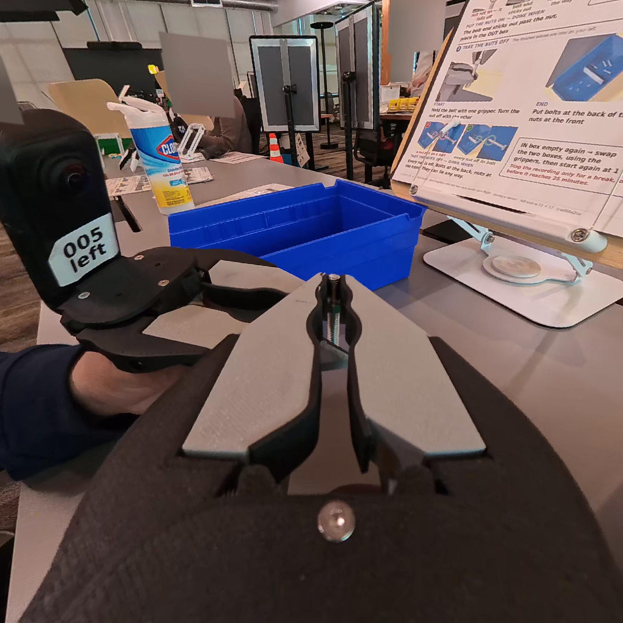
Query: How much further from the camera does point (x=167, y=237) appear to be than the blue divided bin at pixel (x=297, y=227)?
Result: 13.9 cm
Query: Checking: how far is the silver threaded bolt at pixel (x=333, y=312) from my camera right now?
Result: 13.2 cm
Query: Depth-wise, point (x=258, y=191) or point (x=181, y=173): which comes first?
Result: point (x=181, y=173)
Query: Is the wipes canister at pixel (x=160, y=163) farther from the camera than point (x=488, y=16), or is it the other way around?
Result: the wipes canister at pixel (x=160, y=163)
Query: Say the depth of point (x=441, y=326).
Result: 34.9 cm
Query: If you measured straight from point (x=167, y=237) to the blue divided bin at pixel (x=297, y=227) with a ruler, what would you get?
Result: 30.6 cm
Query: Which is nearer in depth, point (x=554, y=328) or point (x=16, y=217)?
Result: point (x=16, y=217)
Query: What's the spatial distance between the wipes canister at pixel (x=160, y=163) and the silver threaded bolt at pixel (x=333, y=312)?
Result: 76.5 cm
